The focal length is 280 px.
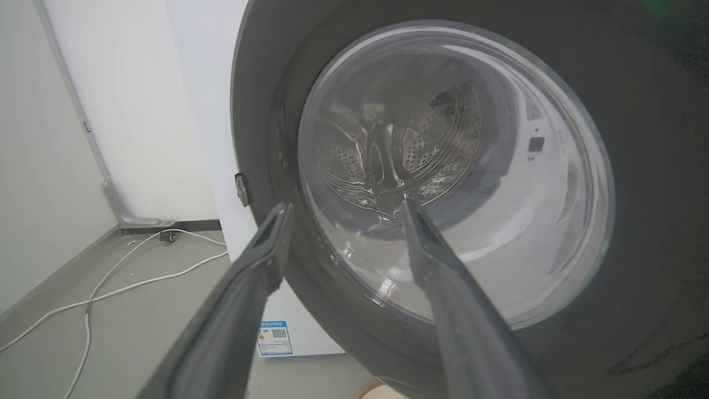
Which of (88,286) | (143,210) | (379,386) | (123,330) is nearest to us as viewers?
(379,386)

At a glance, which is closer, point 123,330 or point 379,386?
point 379,386

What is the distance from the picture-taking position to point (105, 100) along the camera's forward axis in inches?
34.99

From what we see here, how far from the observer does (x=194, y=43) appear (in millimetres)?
333

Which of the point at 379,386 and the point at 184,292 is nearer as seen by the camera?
the point at 379,386

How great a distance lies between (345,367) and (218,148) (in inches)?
20.67

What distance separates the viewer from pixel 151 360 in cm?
63.0

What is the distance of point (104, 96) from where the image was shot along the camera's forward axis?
883 millimetres

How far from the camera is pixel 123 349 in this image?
671 millimetres

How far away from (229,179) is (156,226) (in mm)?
914

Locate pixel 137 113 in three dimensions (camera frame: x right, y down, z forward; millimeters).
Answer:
(-743, -295, 914)

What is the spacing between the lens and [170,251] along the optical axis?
103.5 cm

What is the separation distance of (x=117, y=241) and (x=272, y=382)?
0.95 metres

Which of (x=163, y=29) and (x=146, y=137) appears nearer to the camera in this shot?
(x=163, y=29)

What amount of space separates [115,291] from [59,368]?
26.4cm

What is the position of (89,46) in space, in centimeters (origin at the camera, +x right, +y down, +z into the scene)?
(-83.7, -48.3, 80.8)

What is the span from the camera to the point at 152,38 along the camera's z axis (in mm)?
809

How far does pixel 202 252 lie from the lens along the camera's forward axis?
1.02 meters

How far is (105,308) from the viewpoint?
2.611ft

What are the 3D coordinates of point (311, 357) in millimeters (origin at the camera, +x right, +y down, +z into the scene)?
(-99, 363, 636)

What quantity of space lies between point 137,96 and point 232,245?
0.79m

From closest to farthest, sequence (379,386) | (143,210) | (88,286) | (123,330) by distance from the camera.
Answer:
(379,386) → (123,330) → (88,286) → (143,210)

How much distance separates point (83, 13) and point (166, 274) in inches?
33.61
